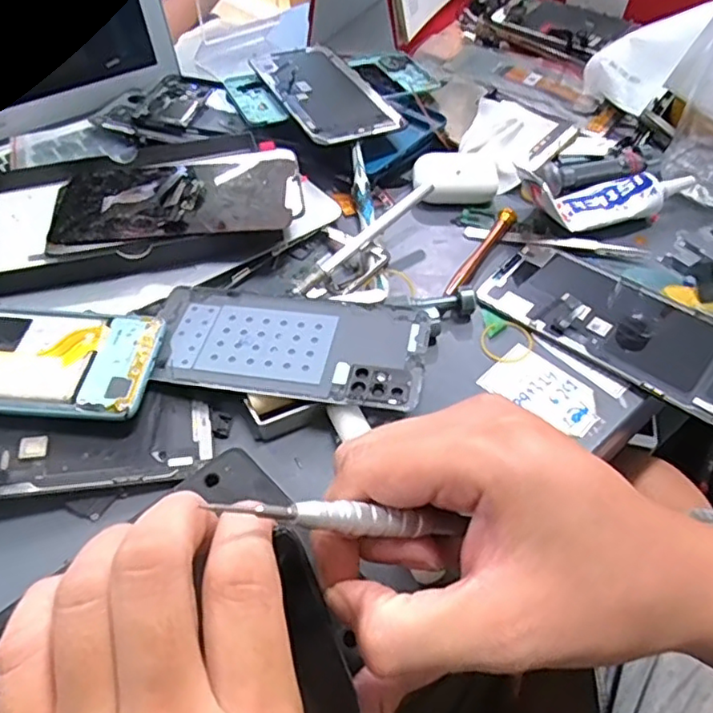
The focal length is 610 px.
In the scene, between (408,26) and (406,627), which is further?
(408,26)

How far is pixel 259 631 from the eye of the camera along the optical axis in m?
0.17

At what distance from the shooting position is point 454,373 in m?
0.33

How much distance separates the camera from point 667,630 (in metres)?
0.19

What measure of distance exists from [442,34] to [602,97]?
0.18 m

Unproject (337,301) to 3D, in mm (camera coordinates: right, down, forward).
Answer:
(-11, -31, 344)

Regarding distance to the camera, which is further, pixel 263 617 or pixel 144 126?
pixel 144 126

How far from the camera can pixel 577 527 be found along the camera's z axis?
181 millimetres

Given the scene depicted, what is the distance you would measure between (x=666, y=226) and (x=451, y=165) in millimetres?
154

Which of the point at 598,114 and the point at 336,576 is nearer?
the point at 336,576

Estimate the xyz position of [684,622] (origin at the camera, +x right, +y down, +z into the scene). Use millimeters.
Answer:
(103, 83, 191)

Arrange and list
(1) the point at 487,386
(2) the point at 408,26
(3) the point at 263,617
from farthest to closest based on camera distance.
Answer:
(2) the point at 408,26
(1) the point at 487,386
(3) the point at 263,617

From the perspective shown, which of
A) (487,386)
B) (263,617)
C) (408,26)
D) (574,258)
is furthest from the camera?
(408,26)

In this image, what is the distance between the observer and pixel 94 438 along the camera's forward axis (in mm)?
293

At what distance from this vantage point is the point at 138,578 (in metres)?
0.16

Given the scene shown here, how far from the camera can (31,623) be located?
0.17 meters

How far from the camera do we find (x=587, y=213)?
1.341ft

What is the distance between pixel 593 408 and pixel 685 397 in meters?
0.05

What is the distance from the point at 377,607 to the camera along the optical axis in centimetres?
18.8

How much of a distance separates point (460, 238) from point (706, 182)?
0.19 metres

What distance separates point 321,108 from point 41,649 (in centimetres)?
40.0

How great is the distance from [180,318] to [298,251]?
3.73 inches

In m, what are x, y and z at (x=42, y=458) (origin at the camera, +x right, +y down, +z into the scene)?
(-0.145, 0.047, 0.282)
